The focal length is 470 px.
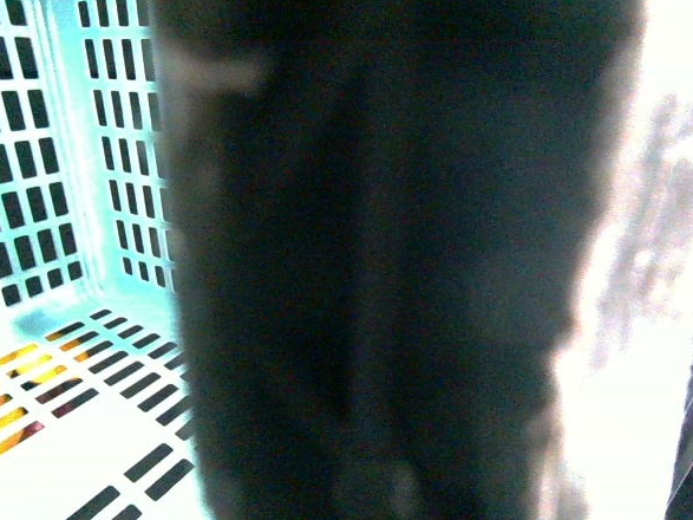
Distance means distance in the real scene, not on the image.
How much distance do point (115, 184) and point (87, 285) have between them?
7.3 centimetres

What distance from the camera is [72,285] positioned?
32.1cm

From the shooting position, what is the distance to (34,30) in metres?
0.270

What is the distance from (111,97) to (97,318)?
142 millimetres

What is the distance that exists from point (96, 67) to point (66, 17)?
0.030 m

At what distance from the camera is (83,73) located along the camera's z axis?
0.285m

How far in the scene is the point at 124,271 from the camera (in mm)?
336

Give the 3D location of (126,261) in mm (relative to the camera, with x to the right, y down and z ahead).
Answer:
(-163, 1, 345)

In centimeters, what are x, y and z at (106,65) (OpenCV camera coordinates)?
(-14.4, -11.6, 27.8)

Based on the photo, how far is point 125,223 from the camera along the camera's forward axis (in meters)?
0.317

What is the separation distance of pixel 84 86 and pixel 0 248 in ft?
0.367

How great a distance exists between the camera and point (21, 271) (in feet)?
0.963

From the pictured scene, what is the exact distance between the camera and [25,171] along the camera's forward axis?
283 millimetres

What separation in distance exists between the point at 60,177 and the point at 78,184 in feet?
0.036

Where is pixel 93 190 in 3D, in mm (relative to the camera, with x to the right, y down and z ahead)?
(-169, -46, 311)

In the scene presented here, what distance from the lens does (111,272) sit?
33.1cm

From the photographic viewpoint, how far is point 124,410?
9.67 inches

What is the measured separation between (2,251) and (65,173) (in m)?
0.061
